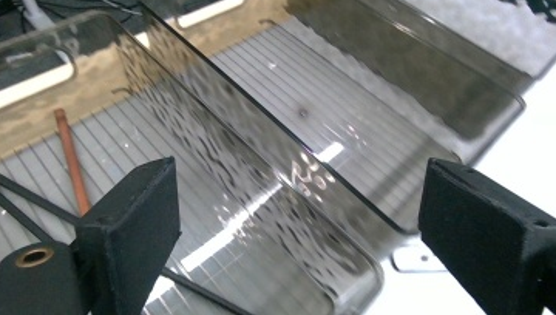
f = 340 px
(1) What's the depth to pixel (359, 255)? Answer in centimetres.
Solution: about 16 cm
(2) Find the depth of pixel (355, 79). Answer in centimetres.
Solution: about 34 cm
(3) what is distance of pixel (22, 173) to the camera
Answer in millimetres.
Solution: about 239 mm
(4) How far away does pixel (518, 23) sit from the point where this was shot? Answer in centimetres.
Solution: about 36 cm
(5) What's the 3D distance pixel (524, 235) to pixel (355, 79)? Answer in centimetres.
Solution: about 29 cm
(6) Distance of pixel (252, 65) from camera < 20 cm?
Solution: no
